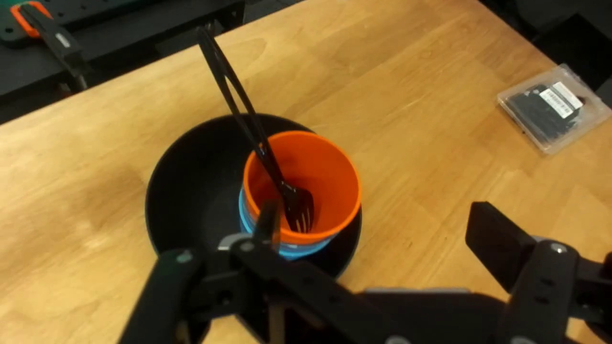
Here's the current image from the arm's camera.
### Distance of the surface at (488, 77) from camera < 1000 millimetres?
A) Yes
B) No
A

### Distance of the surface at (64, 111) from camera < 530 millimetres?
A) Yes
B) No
A

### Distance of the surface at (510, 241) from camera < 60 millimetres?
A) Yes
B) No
B

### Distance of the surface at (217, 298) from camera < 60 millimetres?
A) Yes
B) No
B

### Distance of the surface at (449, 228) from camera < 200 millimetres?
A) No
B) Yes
A

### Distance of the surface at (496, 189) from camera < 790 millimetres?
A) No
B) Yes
B

